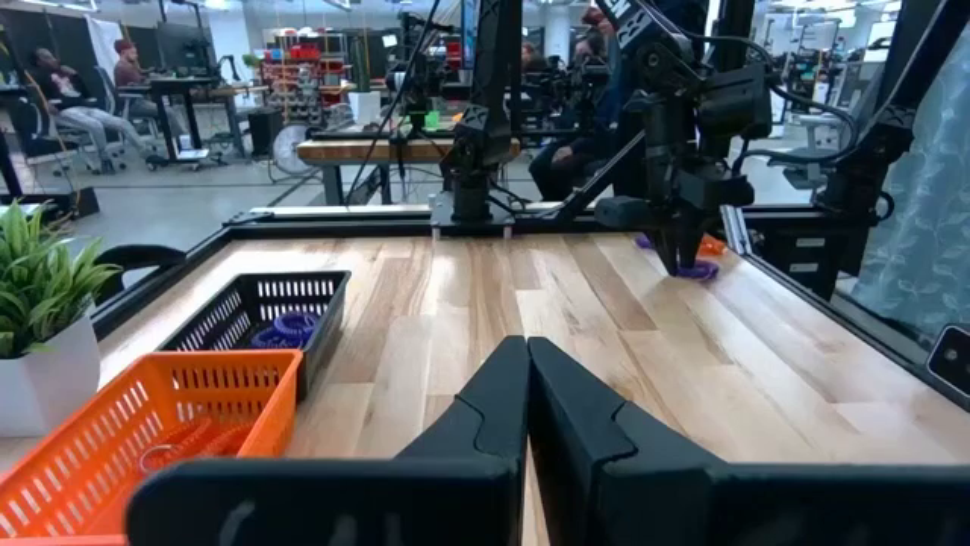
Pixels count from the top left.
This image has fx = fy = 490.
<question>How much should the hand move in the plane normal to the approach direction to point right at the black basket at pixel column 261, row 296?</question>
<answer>Left 23.8 centimeters, down 12.8 centimeters</answer>
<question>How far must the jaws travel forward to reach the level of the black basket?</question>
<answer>35.4 centimeters</answer>
